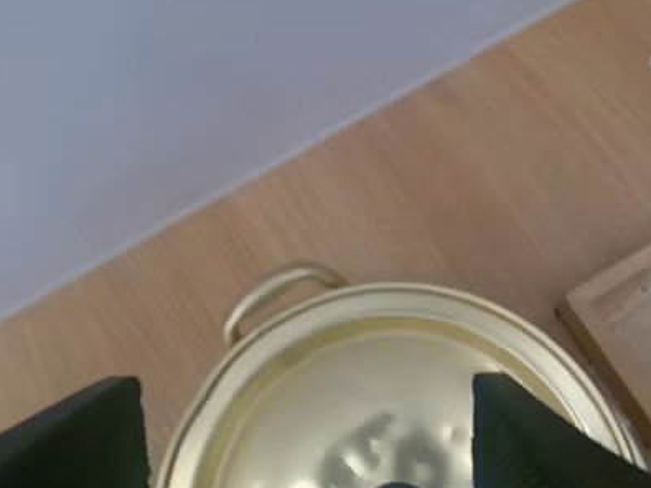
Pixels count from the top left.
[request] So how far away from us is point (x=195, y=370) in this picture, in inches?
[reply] 13
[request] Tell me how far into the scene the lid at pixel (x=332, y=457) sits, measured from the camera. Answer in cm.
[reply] 23
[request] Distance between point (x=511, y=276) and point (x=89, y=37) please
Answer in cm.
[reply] 22
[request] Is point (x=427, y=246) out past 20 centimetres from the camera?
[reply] Yes.
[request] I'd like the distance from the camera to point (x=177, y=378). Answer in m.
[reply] 0.34
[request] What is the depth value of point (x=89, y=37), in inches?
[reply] 9
